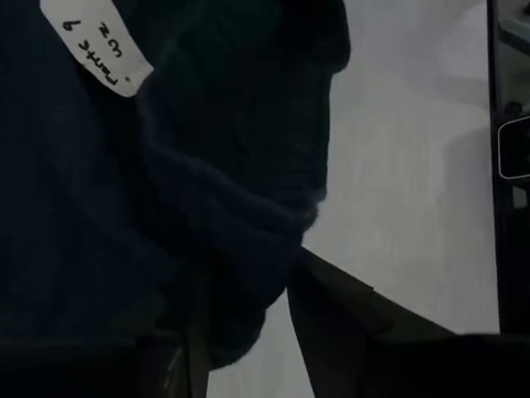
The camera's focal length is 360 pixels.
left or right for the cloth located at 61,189 left
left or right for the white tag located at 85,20 left
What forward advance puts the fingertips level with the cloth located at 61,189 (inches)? 2 in
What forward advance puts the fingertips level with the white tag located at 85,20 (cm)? 8 cm
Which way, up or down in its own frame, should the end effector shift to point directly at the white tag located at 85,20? up
